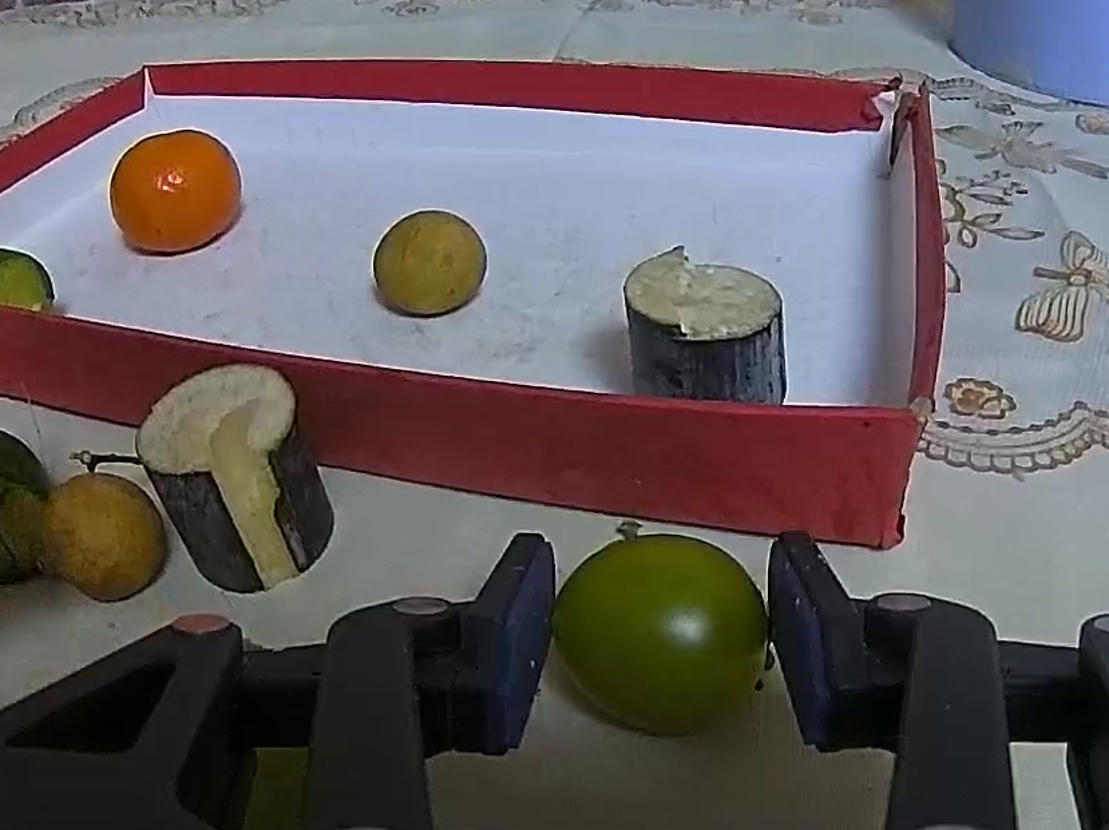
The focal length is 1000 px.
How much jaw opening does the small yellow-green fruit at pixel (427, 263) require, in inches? 1.2
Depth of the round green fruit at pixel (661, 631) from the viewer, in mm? 132
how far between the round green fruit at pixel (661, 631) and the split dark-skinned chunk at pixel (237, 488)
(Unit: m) 0.092
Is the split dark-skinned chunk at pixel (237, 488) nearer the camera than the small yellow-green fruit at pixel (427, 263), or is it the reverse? split dark-skinned chunk
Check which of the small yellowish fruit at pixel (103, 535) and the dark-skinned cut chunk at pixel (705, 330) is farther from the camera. dark-skinned cut chunk
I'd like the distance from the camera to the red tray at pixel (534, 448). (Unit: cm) 19.9
